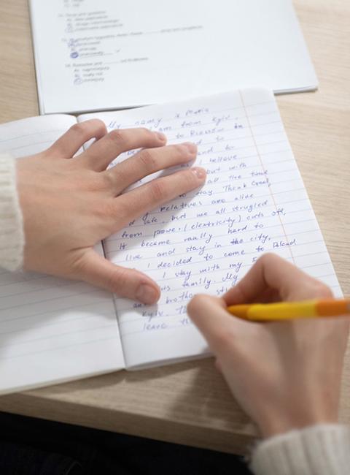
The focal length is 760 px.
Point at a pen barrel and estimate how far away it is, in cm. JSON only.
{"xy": [282, 310], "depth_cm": 44.3}
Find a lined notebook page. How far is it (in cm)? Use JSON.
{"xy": [214, 218], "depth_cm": 53.7}
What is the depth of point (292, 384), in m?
0.44
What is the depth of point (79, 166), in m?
0.54
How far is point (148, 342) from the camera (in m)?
0.49
